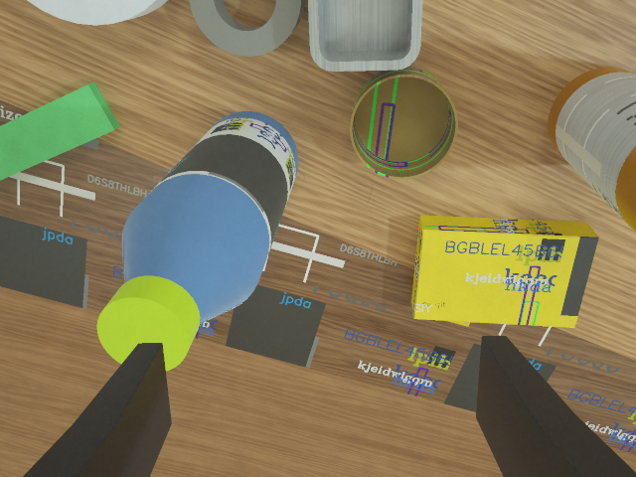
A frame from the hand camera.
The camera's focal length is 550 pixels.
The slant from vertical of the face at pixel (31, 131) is 90 degrees.
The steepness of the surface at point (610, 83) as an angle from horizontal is 90 degrees.
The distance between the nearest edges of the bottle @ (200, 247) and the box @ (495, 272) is 8 cm.
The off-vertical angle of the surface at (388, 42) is 90 degrees.
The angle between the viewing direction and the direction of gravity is 27 degrees.
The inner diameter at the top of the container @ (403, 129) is 5 cm.
